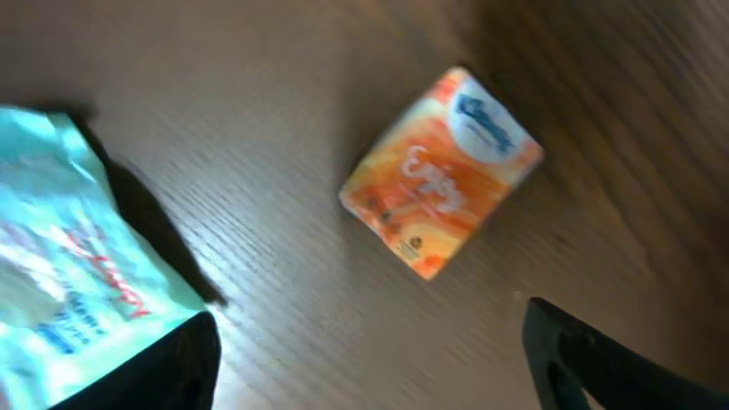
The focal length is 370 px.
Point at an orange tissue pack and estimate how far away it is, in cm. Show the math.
Position in the image: (443, 203)
Opposite edges: (380, 237), (501, 104)
Size in pixels = √((501 - 380)² + (237 - 104)²) = 180 px
True size ≈ 7.2 cm
Depth = focal length × true size / size in pixels = 370 × 7.2 / 180 = 14.8 cm
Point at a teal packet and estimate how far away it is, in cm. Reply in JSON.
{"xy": [68, 244], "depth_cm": 14.4}
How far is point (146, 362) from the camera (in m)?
0.07
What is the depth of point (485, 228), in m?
0.18
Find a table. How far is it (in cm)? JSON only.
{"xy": [286, 137], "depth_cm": 16.7}
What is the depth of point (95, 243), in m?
0.15
